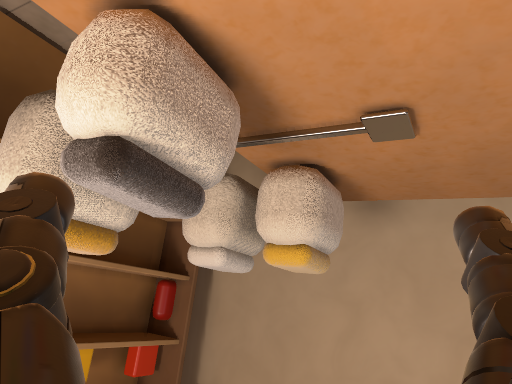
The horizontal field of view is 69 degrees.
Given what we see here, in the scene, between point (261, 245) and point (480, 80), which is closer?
point (480, 80)

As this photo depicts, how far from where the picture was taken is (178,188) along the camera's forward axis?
86.7 centimetres

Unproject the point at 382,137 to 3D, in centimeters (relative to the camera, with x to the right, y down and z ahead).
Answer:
(41.9, -18.1, 124.0)

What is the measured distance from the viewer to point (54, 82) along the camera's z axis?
2.307 m

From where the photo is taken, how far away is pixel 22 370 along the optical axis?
0.072 m

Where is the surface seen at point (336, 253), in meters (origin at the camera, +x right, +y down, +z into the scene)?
(0.588, 0.449, 2.735)

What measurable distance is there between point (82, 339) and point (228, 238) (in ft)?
3.843

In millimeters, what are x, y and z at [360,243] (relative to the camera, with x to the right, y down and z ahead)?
(746, 367, 2672)

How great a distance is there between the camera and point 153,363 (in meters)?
2.640

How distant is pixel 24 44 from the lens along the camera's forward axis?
2.158m

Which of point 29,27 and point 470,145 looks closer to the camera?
point 470,145

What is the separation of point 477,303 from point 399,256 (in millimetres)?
2597

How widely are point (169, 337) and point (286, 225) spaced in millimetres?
1731

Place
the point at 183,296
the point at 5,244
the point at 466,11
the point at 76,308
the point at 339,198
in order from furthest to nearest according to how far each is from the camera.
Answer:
1. the point at 183,296
2. the point at 76,308
3. the point at 339,198
4. the point at 466,11
5. the point at 5,244

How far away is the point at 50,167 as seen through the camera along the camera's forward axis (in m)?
1.098

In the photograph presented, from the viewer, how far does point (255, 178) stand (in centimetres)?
328.9

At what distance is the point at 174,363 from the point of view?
8.769ft

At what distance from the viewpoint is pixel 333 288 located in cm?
266.9

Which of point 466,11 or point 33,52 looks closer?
point 466,11

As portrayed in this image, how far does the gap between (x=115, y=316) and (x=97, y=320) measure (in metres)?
0.147

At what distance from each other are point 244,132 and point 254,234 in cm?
62.6

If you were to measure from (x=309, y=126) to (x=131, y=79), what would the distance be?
28.06 inches

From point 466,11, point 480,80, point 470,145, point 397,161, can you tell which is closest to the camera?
point 466,11
